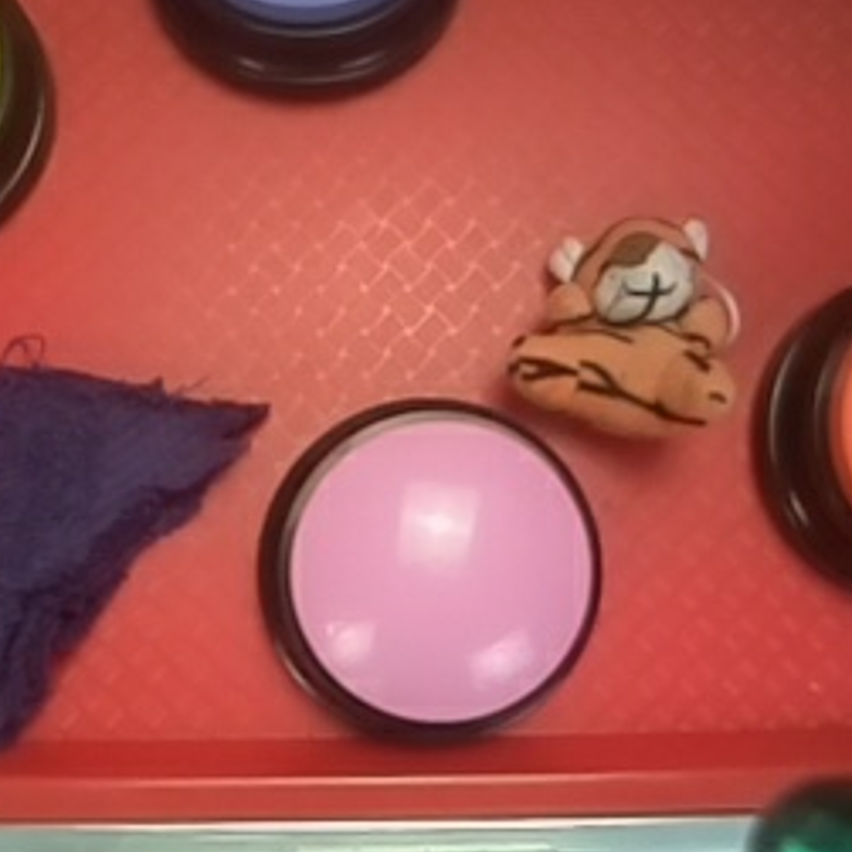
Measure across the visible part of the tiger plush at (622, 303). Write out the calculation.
True size: about 5.2 cm
Edges: (622, 222), (622, 436)
Size in pixels = 436 - 222 = 214 px
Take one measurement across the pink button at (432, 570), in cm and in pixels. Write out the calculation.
True size: about 7.9 cm
Edges: (263, 570), (599, 570)
Size in pixels = 599 - 263 = 336 px
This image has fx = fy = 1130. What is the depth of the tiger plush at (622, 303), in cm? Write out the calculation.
Distance from the camera = focal length * true size / size in pixels = 1130 * 5.2 / 214 = 27.5 cm
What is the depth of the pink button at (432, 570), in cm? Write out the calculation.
Distance from the camera = focal length * true size / size in pixels = 1130 * 7.9 / 336 = 26.6 cm
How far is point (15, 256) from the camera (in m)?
0.294
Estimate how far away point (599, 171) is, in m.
0.298
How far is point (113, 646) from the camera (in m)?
0.291
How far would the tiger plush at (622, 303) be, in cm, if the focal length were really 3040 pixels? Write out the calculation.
Distance from the camera = focal length * true size / size in pixels = 3040 * 5.2 / 214 = 73.9 cm
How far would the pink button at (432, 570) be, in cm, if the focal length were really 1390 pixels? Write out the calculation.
Distance from the camera = focal length * true size / size in pixels = 1390 * 7.9 / 336 = 32.7 cm
